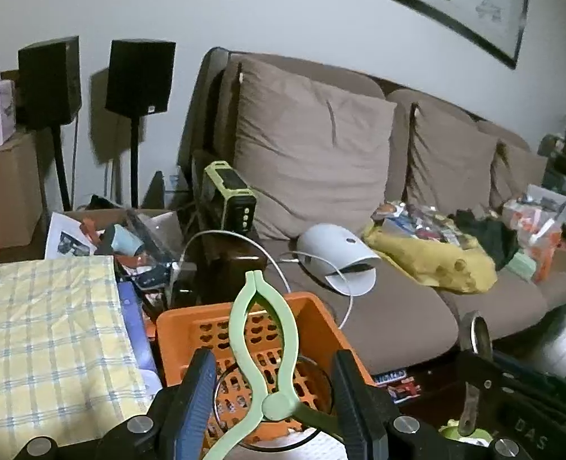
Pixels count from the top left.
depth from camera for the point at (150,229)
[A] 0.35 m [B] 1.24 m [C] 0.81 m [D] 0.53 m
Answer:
[C] 0.81 m
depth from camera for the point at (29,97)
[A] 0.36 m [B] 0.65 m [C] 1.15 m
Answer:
[B] 0.65 m
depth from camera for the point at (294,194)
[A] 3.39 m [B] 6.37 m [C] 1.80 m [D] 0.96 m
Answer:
[D] 0.96 m
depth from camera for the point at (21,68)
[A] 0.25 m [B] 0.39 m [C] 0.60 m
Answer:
[C] 0.60 m
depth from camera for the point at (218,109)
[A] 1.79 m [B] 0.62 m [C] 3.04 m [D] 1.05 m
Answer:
[D] 1.05 m
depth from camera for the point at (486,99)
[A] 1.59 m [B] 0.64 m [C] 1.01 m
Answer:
[A] 1.59 m
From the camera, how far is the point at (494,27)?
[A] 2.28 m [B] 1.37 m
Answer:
[B] 1.37 m
